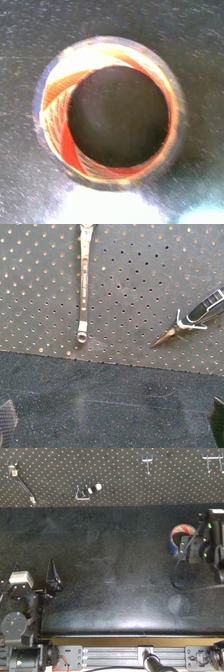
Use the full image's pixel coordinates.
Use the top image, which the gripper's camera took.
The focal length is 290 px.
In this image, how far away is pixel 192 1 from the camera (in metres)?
0.215

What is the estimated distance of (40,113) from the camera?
17.3 centimetres

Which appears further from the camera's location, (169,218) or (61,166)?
(169,218)

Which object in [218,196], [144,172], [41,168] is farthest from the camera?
[41,168]

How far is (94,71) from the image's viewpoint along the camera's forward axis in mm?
223

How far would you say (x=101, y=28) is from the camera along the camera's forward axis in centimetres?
22.6

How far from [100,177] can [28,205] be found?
0.079 meters

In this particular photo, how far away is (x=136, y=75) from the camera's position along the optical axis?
217mm

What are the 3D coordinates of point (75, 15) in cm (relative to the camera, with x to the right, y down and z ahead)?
(-2.9, -7.7, 23.1)

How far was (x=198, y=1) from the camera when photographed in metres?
0.214

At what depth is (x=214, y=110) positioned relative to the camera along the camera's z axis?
0.205 metres

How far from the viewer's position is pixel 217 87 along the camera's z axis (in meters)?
0.206

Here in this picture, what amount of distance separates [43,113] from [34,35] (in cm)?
9.0

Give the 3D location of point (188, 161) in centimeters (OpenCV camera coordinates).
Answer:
(5.3, 3.4, 20.5)

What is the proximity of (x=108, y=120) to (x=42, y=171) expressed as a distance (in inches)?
2.51

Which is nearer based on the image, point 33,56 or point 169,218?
point 169,218

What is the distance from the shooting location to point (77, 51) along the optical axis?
0.175 m

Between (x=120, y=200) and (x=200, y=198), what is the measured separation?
0.055m

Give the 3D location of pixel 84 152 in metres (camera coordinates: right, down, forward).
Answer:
(-0.021, 0.030, 0.219)

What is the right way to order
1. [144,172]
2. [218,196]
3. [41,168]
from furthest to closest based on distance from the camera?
[41,168] > [218,196] > [144,172]

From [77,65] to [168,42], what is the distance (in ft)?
0.237

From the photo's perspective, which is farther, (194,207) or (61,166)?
(194,207)
